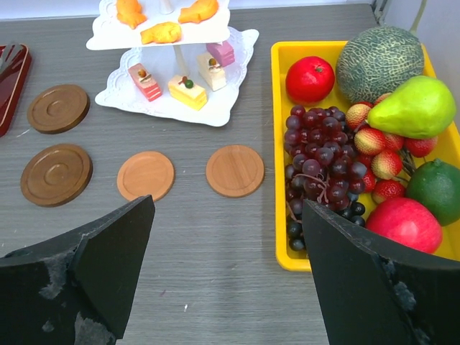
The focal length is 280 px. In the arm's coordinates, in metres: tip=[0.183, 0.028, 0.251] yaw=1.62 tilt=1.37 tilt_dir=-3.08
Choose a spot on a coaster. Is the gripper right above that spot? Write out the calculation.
Coaster: at (235, 170)
Where the gripper would land: (245, 275)
Error right in the picture ≈ -0.012 m
Error up in the picture ≈ 0.150 m
Picture right, in the arm's axes = (cos(yaw), sin(yaw)) = (cos(1.62), sin(1.62)) = (-0.049, 0.999)
Picture up, in the arm's axes = (-sin(yaw), cos(yaw)) = (-0.999, -0.049)
Move = error right · picture right + error up · picture up = -0.012 · (-0.049, 0.999) + 0.150 · (-0.999, -0.049) = (-0.149, -0.019) m
Goal = tip + move = (0.183, 0.028) + (-0.149, -0.019) = (0.034, 0.009) m
Distance to move = √((-0.149)² + (-0.019)²) = 0.150 m
Lined up (within 0.02 m)? 0.150 ≥ 0.02, so no
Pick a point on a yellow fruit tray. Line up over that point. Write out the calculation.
Yellow fruit tray: at (286, 53)
Where the gripper would land: (245, 275)
Error right in the picture ≈ 0.080 m
Error up in the picture ≈ 0.352 m
Picture right, in the arm's axes = (cos(yaw), sin(yaw)) = (cos(1.62), sin(1.62)) = (-0.049, 0.999)
Picture up, in the arm's axes = (-sin(yaw), cos(yaw)) = (-0.999, -0.049)
Move = error right · picture right + error up · picture up = 0.080 · (-0.049, 0.999) + 0.352 · (-0.999, -0.049) = (-0.356, 0.063) m
Goal = tip + move = (0.183, 0.028) + (-0.356, 0.063) = (-0.173, 0.091) m
Distance to move = √((-0.356)² + 0.063²) = 0.362 m
Lined up to begin with (within 0.02 m)? 0.362 ≥ 0.02, so no
